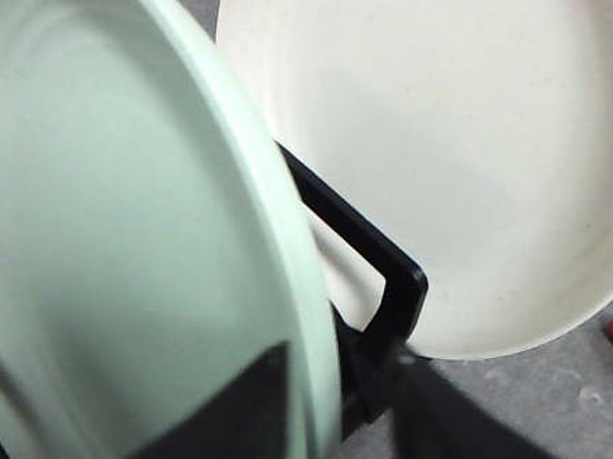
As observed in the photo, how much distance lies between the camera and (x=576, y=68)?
0.649 ft

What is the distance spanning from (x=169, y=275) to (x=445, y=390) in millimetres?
113

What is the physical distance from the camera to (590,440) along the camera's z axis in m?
0.263

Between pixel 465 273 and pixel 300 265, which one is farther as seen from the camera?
pixel 465 273

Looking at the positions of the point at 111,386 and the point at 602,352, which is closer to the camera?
the point at 111,386

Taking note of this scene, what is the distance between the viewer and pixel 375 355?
25.3cm

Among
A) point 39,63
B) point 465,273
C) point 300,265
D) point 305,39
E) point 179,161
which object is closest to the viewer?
point 300,265

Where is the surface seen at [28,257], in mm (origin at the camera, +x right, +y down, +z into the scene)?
(-101, 10, 237)

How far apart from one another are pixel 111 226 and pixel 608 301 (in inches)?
6.29

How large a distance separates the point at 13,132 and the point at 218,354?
0.362ft

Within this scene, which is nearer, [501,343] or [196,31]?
[196,31]

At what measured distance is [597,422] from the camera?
0.878 ft

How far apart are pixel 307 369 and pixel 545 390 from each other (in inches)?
7.31

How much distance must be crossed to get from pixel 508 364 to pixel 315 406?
0.181m

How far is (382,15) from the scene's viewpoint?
247 millimetres

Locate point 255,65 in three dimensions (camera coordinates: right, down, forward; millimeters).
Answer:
(-23, -74, 287)

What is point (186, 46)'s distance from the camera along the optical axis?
0.131 metres

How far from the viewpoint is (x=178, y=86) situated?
168 mm

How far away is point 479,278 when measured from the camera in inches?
9.24

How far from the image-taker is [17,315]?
0.784 feet

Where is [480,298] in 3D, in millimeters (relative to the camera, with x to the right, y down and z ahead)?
(66, 26, 234)

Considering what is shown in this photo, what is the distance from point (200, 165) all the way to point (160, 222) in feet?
0.092

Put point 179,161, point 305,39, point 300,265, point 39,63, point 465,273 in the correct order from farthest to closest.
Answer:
point 305,39 → point 465,273 → point 39,63 → point 179,161 → point 300,265
